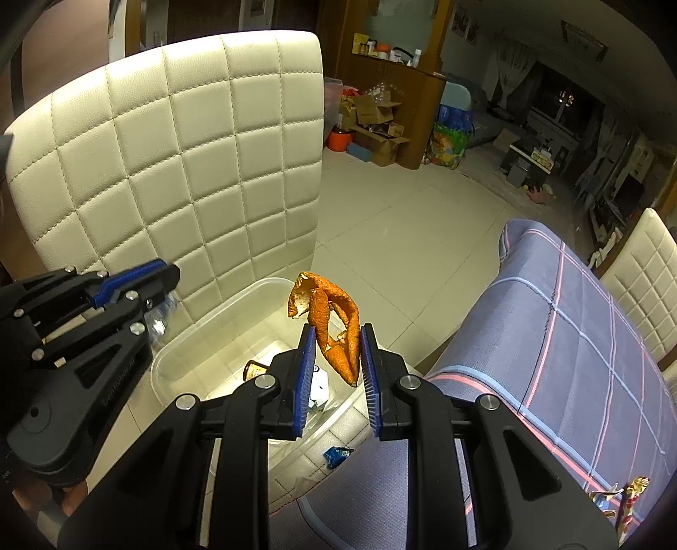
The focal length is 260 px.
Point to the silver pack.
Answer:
(159, 317)

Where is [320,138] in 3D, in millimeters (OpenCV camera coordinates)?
(-24, -181, 324)

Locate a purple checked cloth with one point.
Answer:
(571, 339)

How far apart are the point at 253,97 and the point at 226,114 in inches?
1.44

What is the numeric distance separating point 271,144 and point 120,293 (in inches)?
9.84

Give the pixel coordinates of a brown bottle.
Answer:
[254,372]

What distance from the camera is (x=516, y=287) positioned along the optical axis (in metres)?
0.264

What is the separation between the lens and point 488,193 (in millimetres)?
2065

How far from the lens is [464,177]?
85.54 inches

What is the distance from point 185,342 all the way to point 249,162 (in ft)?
0.839

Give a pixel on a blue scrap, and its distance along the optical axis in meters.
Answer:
(339, 453), 0.350 meters

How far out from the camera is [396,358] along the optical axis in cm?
9.6

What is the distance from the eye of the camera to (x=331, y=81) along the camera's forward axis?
62.72 inches

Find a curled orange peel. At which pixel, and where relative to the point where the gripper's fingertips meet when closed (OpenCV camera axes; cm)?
(326, 305), offset (-0.6, -2.1, -0.8)

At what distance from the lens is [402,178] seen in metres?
1.912

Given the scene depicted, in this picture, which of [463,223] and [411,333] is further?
[463,223]

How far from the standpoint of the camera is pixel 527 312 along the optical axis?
236 mm

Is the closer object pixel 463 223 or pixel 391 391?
pixel 391 391

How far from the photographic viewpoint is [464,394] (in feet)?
0.581

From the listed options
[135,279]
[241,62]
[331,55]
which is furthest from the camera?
[331,55]

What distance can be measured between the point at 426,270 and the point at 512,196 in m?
1.743

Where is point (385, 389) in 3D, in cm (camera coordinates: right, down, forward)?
(1.5, 3.8, 7.7)
